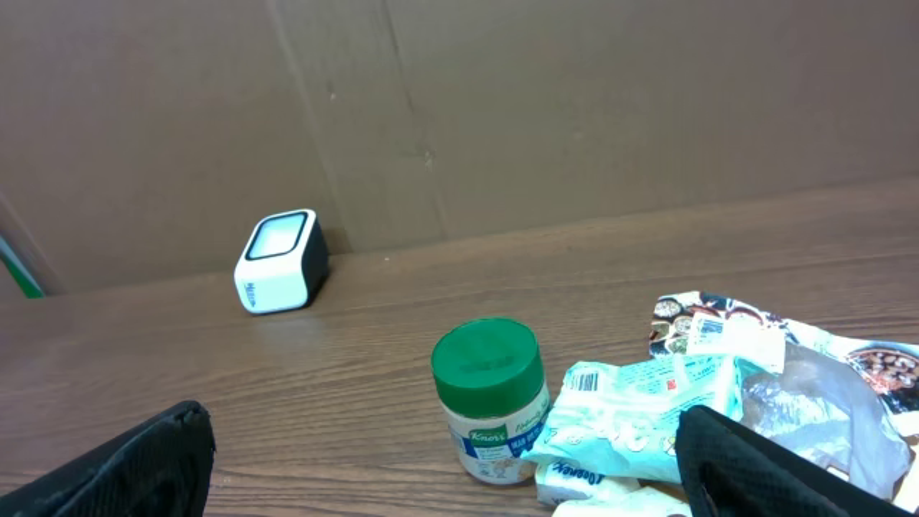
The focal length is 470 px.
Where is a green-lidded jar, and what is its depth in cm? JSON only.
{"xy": [491, 399], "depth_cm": 25.3}
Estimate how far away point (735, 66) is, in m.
0.500
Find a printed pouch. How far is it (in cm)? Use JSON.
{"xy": [893, 368], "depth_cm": 25.7}
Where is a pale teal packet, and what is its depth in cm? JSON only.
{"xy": [632, 418], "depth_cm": 24.0}
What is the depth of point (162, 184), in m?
0.718
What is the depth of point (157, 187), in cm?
72.4
